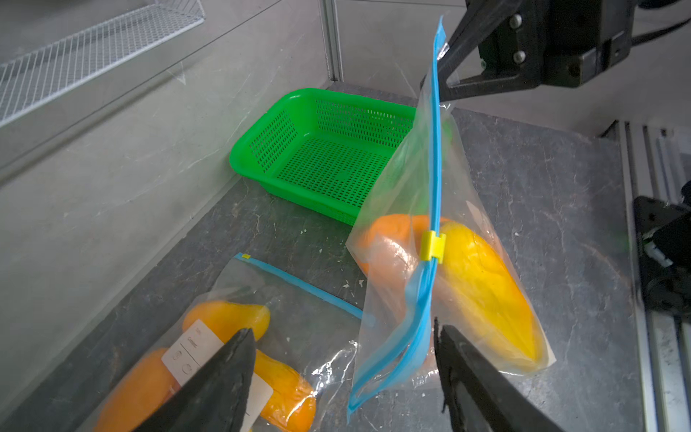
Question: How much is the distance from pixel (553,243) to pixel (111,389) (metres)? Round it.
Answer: Around 0.70 metres.

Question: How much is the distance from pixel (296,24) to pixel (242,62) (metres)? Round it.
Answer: Around 0.20 metres.

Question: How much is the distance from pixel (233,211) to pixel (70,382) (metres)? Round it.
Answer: Around 0.32 metres.

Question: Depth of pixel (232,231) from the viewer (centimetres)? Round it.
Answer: Estimated at 48 centimetres.

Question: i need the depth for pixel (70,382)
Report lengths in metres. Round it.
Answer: 0.36 metres.

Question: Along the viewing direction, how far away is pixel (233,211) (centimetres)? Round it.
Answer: The camera is 50 centimetres from pixel (233,211).

